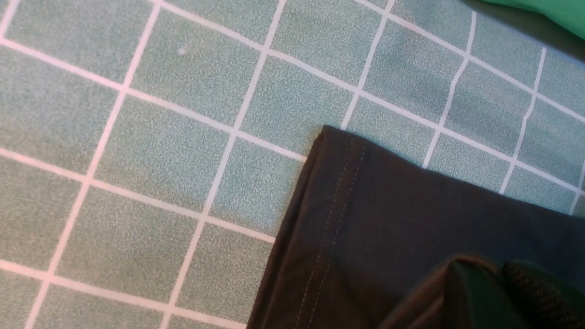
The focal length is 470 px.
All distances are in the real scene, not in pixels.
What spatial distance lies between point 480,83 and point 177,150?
5.95 inches

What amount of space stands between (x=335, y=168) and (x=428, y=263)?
6.5cm

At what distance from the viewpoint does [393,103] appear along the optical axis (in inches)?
8.68

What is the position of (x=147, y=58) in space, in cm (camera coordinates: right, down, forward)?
(-5.8, -4.2, 19.1)

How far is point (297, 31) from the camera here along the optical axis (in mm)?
208

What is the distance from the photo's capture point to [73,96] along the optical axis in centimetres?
18.3

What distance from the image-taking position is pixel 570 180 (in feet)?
0.818

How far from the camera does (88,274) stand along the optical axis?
0.182m

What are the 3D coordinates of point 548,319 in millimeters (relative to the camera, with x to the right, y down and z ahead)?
(49, 30, 88)

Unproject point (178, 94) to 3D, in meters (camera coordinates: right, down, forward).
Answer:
(-0.046, -0.028, 0.194)

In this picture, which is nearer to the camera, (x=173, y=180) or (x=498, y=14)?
(x=173, y=180)

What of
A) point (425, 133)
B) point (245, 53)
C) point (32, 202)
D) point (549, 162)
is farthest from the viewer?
point (549, 162)

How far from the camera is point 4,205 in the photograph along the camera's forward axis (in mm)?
175

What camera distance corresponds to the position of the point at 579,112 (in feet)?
0.826

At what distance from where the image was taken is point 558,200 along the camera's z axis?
0.247 metres

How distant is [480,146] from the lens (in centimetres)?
23.3

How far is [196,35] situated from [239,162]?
0.055 meters

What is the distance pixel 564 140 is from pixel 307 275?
15.9cm

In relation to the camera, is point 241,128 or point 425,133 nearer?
point 241,128

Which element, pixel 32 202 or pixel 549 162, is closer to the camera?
pixel 32 202

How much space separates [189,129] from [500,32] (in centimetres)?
16.3

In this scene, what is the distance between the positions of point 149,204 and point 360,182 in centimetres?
9.2

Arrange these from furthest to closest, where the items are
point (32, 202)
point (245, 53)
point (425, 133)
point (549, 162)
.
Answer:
point (549, 162)
point (425, 133)
point (245, 53)
point (32, 202)
